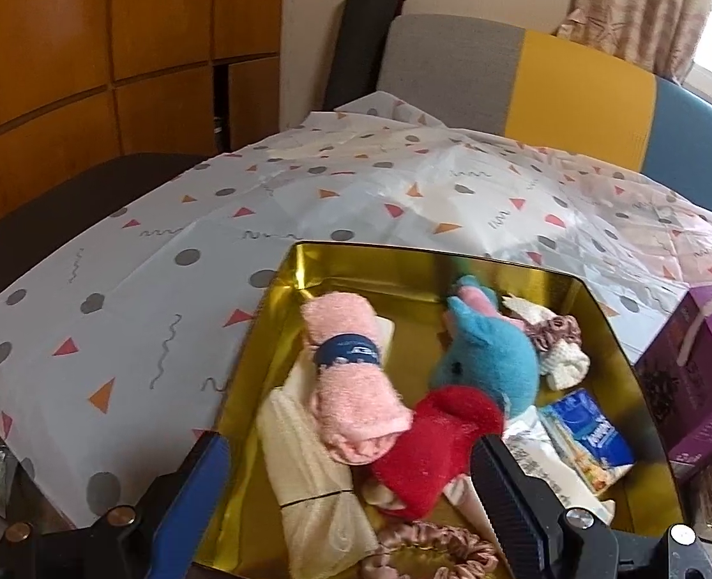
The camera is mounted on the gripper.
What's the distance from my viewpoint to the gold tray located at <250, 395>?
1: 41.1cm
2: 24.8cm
2
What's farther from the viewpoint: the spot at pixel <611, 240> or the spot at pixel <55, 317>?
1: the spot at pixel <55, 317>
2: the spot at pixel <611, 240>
2
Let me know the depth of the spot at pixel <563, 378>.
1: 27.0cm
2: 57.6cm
1
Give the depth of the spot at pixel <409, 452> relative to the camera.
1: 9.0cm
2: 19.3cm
2
